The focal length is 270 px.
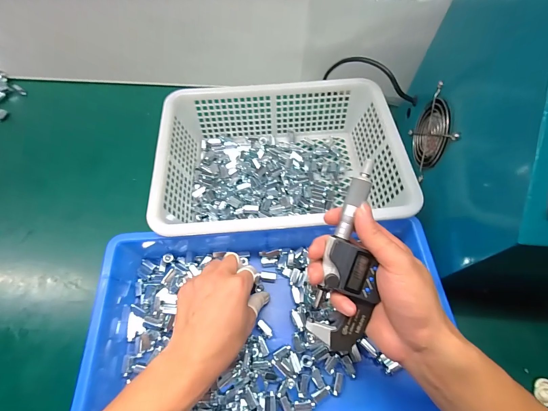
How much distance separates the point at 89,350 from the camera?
0.865 ft

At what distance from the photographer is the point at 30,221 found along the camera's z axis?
0.40 metres

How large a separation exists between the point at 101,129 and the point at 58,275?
0.27 meters

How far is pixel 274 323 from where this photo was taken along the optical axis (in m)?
0.33

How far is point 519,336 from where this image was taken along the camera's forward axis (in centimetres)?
32.8

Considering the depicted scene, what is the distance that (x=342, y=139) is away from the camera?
466mm

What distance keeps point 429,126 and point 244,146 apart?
266 mm

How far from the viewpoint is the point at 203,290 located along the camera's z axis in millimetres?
263

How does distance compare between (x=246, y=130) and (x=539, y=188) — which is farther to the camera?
(x=246, y=130)

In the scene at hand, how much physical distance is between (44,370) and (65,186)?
0.25m

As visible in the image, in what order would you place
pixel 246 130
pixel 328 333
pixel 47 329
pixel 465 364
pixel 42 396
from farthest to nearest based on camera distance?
pixel 246 130
pixel 47 329
pixel 42 396
pixel 328 333
pixel 465 364

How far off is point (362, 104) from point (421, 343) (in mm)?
340

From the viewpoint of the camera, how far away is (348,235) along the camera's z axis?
9.39 inches

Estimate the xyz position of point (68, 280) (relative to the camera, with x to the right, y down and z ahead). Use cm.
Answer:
(-26.9, 9.8, 35.8)

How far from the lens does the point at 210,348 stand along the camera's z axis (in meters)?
0.24

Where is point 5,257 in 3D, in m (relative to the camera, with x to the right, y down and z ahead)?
(-0.362, 0.070, 0.367)

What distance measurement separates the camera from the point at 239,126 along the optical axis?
44.9cm

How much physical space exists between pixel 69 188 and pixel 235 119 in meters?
0.28

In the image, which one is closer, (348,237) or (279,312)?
(348,237)

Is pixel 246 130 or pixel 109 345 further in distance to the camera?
pixel 246 130

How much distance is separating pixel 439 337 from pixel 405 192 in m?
0.18

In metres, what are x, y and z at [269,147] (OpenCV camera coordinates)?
(-0.008, -0.096, 0.448)

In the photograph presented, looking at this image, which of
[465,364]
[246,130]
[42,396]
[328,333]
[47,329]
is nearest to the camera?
[465,364]
